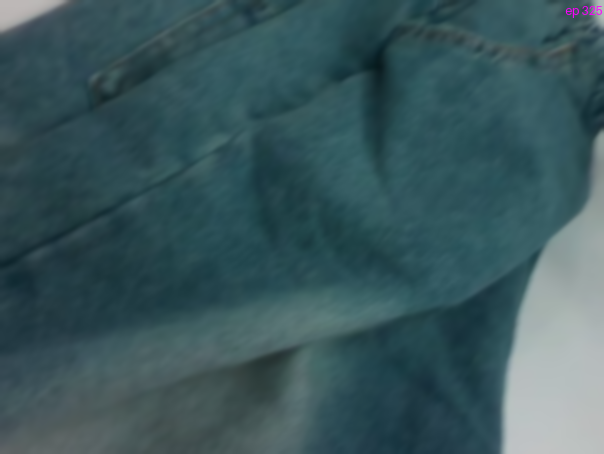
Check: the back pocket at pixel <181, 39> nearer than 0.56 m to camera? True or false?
True
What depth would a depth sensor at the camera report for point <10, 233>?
Approx. 0.254 m
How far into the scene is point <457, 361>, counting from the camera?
Approx. 0.314 m
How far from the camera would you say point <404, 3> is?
Approx. 0.399 m
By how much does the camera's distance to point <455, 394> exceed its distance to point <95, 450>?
Approx. 0.067 m
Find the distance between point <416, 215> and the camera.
Approx. 0.319 m
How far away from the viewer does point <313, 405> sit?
Approx. 0.276 m
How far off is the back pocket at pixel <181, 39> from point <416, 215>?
Approx. 0.115 m
